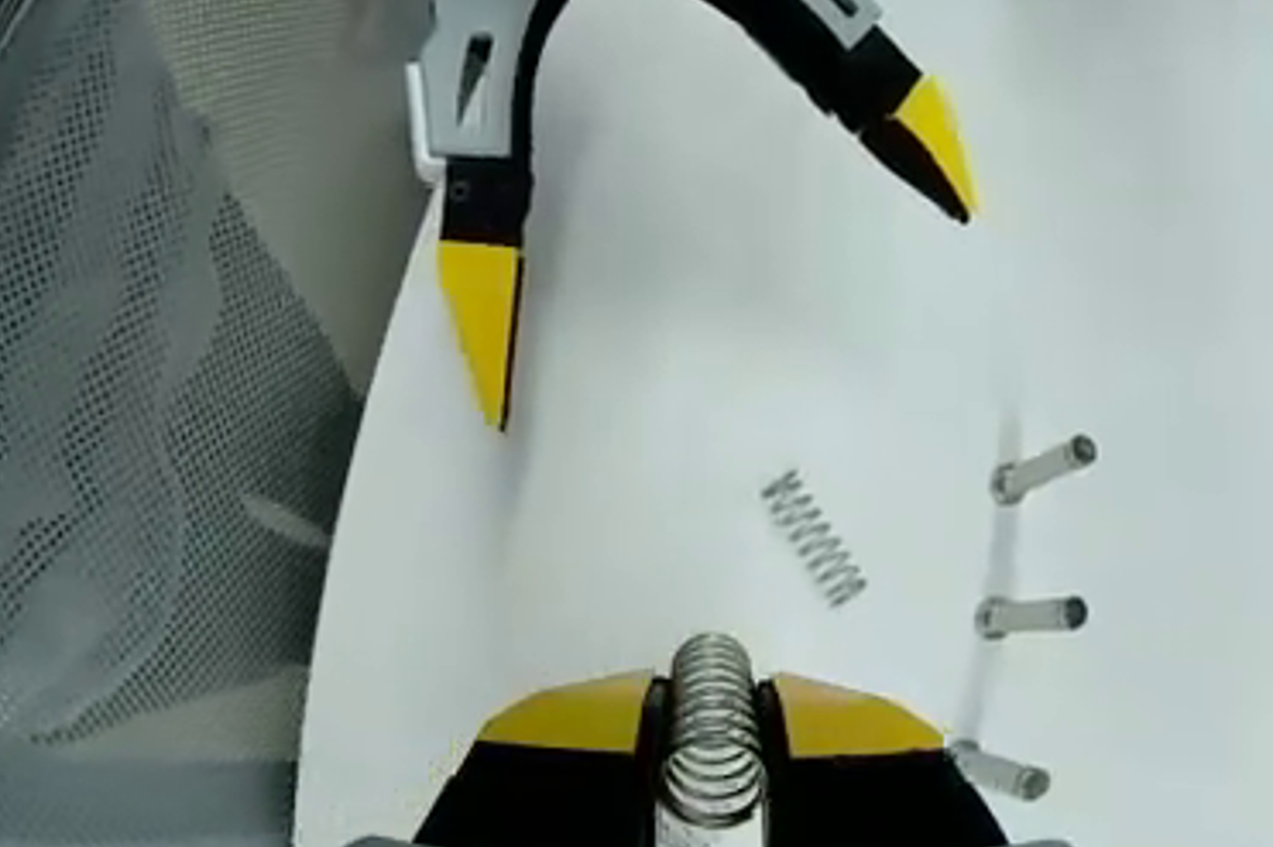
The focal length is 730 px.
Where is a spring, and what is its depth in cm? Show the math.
Location: (794, 512)
Opposite edges: (776, 482), (850, 597)
Size in pixels = sqrt((850 - 776)^2 + (597 - 482)^2) = 137 px
Actual size: about 5.1 cm
Distance from the camera = focal length * actual size / size in pixels = 730 * 5.1 / 137 = 27.2 cm
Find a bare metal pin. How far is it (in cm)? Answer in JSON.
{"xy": [1017, 478], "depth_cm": 25.7}
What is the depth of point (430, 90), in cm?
16.6
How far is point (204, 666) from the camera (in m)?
0.215
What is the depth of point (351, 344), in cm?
29.8
